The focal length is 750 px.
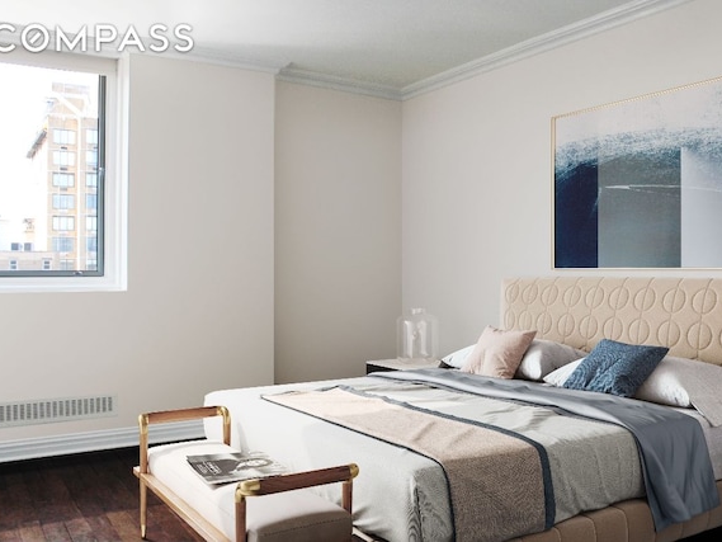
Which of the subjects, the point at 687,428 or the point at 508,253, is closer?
the point at 687,428

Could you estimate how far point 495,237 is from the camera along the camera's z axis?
5.03 m

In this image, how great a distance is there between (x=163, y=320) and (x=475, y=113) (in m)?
2.54

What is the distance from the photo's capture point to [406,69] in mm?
5316

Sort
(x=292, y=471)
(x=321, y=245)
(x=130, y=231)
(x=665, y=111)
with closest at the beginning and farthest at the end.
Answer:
(x=292, y=471) → (x=665, y=111) → (x=130, y=231) → (x=321, y=245)

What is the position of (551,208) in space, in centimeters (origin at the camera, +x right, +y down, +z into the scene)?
(117, -38, 459)

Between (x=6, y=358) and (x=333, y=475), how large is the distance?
9.50 feet

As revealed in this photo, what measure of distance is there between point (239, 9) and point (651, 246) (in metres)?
2.59

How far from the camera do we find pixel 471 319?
5247 millimetres

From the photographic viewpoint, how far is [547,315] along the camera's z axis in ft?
14.5

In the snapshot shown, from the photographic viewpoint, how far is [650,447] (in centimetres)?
275

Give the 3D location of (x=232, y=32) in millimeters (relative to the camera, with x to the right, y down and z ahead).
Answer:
(-774, -1442, 4535)

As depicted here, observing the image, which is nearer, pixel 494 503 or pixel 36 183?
pixel 494 503

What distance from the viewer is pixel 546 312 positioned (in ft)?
14.5

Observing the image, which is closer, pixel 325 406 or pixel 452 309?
pixel 325 406

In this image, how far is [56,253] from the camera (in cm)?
479

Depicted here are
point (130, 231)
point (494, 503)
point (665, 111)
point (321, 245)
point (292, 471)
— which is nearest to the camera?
point (494, 503)

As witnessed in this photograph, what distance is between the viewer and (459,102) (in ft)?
17.6

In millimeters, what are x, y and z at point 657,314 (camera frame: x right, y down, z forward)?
(1505, 219, 3772)

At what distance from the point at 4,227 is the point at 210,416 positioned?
2.15 m

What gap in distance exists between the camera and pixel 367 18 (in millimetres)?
4273

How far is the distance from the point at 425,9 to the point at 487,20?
0.41 m

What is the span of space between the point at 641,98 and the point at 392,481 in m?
2.74
